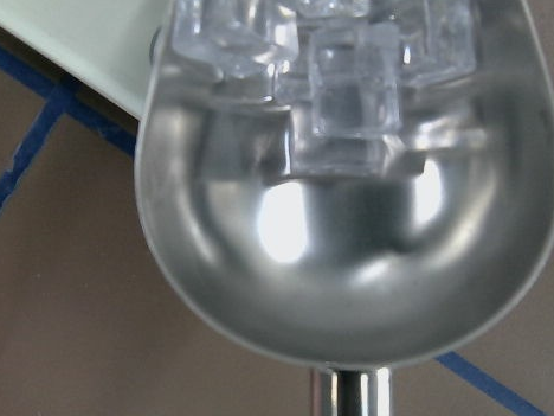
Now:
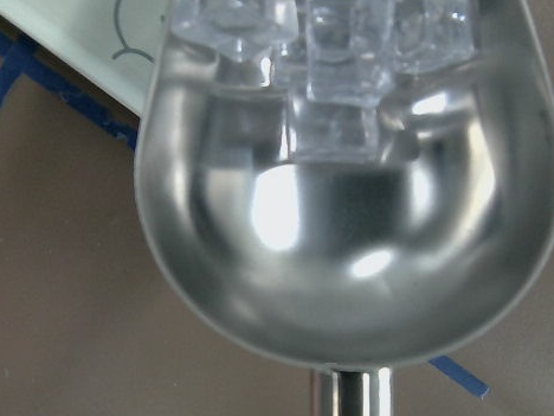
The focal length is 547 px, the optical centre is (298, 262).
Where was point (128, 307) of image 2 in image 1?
[163, 341]
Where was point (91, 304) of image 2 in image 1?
[126, 338]
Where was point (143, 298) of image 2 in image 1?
[179, 330]
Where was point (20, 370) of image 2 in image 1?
[54, 413]
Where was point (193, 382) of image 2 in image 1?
out of view
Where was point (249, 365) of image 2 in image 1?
[289, 400]
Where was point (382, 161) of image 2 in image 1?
moved
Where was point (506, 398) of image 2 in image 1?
out of view
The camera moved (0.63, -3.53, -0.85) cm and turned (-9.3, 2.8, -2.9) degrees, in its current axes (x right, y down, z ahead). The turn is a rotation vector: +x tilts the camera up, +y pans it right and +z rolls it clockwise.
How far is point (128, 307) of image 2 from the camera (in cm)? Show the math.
Same point in image 1: (163, 341)
Lens distortion: small
Without the rotation = (163, 341) rotated by (9.3, -2.8, 2.9) degrees = (134, 245)
Shift in y = 245 - 307 = -62 px
Pixels from centre = 245 - 262 = -17 px
Depth = (focal length · move down - pixels from centre · move ahead) / shift = (547 · (-3.53) - (-17) · (-0.85)) / (-62) = (-1930.91 - 14.45) / (-62) = -1945.36 / (-62) = 31.4 cm
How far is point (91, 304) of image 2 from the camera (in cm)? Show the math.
Same point in image 1: (126, 338)
Lens distortion: small
Without the rotation = (126, 338) rotated by (9.3, -2.8, 2.9) degrees = (96, 240)
Shift in y = 240 - 304 = -64 px
Pixels from centre = 240 - 262 = -22 px
Depth = (focal length · move down - pixels from centre · move ahead) / shift = (547 · (-3.53) - (-22) · (-0.85)) / (-64) = (-1930.91 - 18.7) / (-64) = -1949.61 / (-64) = 30.5 cm
